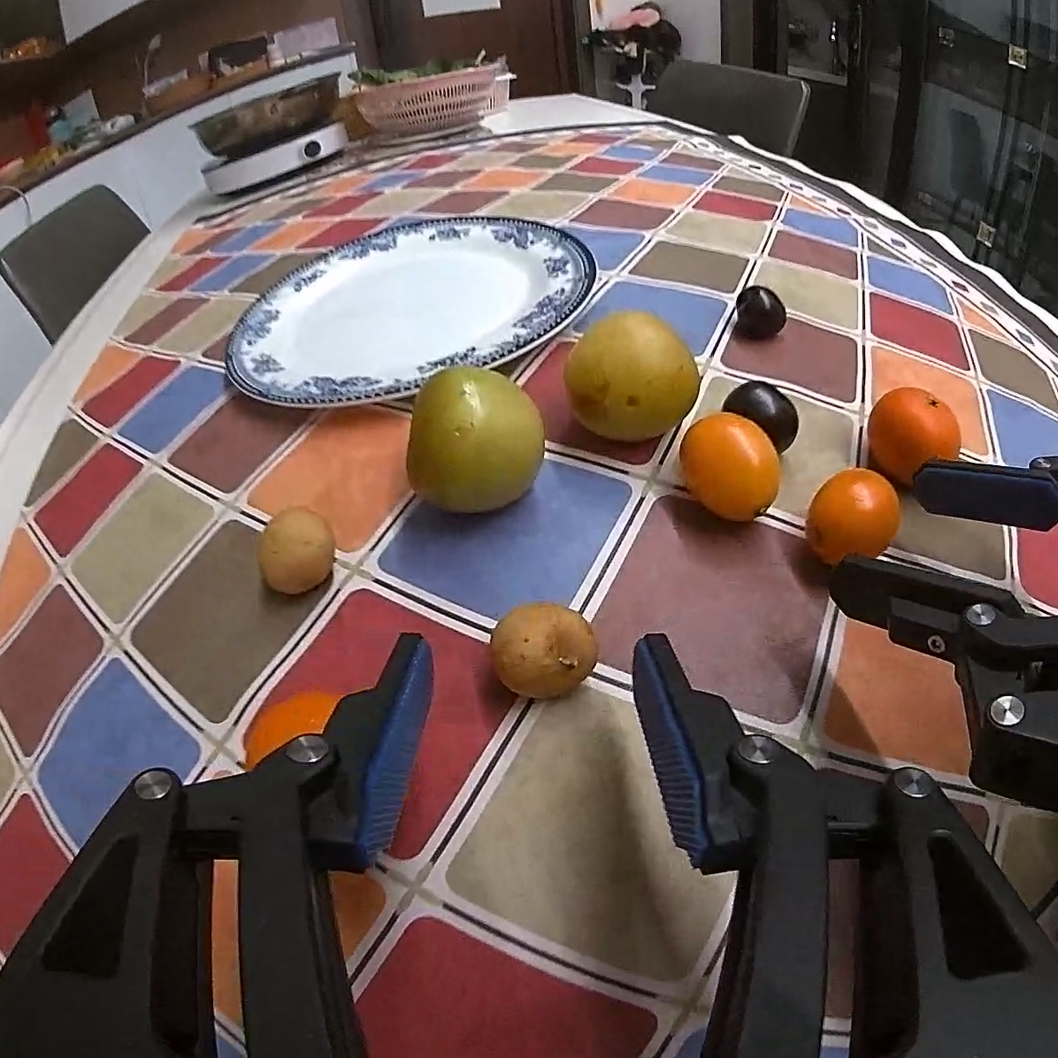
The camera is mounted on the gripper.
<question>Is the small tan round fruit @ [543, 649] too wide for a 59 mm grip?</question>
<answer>No.</answer>
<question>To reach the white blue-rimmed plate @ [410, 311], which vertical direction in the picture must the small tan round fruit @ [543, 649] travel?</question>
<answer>Up.</answer>
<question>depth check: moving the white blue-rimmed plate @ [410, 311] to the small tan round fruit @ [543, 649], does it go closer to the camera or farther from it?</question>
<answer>Closer.</answer>
